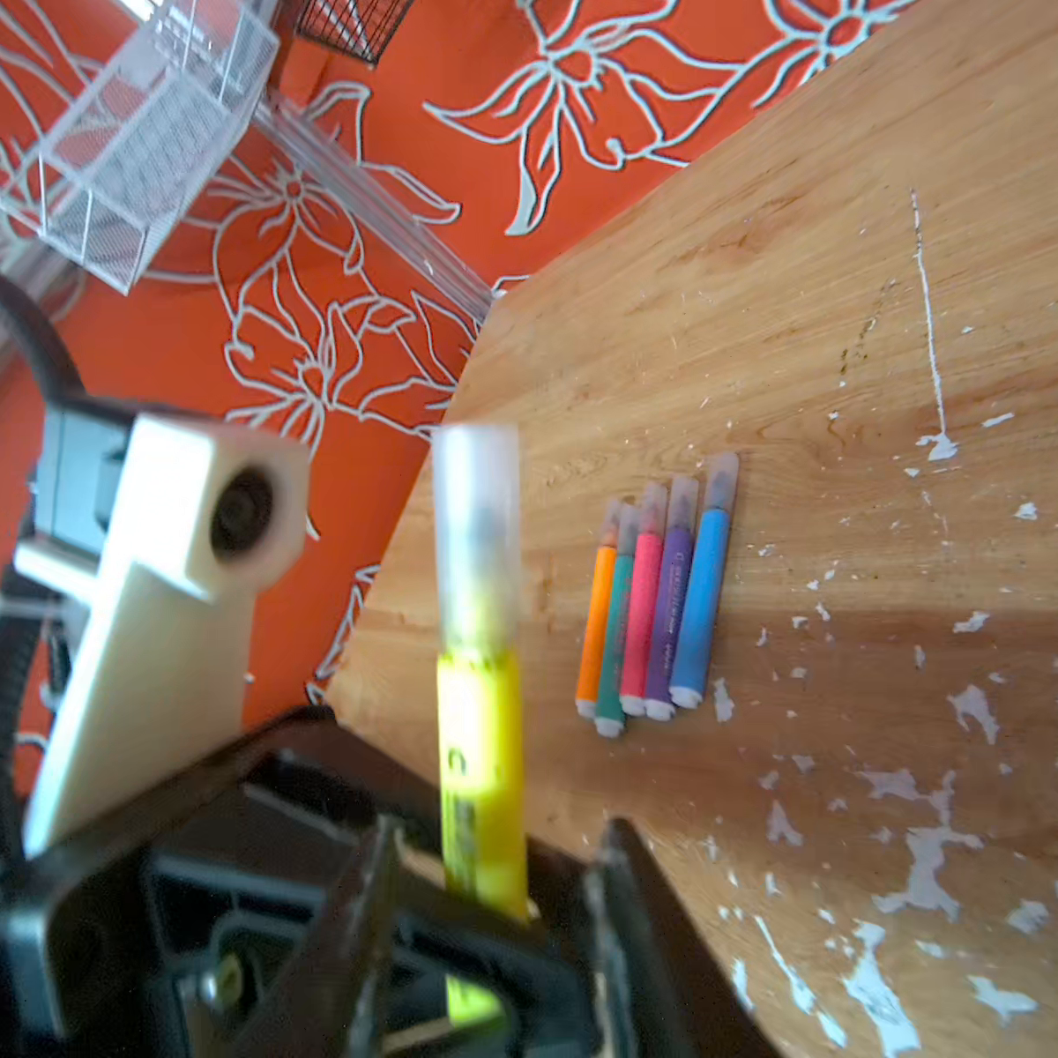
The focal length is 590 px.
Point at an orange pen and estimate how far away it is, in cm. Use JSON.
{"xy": [609, 526], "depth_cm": 38.8}
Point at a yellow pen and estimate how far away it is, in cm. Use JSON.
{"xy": [474, 769], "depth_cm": 10.1}
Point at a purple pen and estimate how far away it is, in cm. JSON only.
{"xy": [686, 490], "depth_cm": 35.1}
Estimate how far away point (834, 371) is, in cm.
32.0
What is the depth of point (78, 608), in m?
0.133
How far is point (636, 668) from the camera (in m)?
0.311
